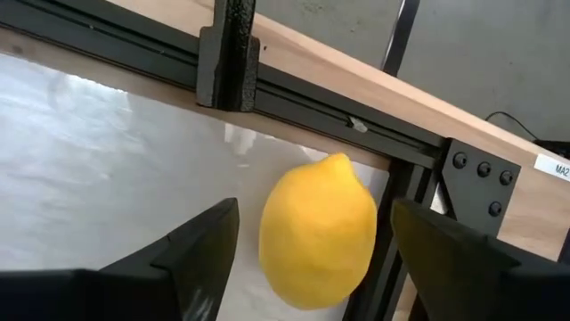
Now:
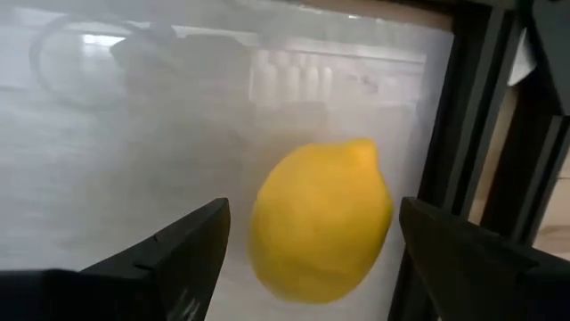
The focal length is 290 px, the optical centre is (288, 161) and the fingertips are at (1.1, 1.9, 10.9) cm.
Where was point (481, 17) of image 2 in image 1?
[408, 166]
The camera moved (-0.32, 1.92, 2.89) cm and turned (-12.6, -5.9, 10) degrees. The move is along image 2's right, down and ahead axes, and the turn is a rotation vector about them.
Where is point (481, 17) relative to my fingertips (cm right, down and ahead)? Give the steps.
Match in image 1: (408, 166)
Lens distortion: small
Corrected for the turn = (408, 166) rotated by (12.6, 5.9, -10) degrees = (442, 75)
Parallax in y = 75 - 17 = 58 px
Pixels from centre = 75 - 161 = -86 px
Depth = (focal length * move down - pixels from centre * move ahead) / parallax = (290 * 1.92 - (-86) * 2.89) / 58 = (556.8 - (-248.54)) / 58 = 805.34 / 58 = 13.9 cm
Right of the camera ≈ 9.4 cm
Down from the camera ≈ -7.0 cm
Offset = (right, down, depth) - fingertips = (9.4, -7.0, 13.9) - (1.1, 1.9, 10.9) = (8.3, -8.9, 3.0) cm
Is that point where the fingertips would close? no
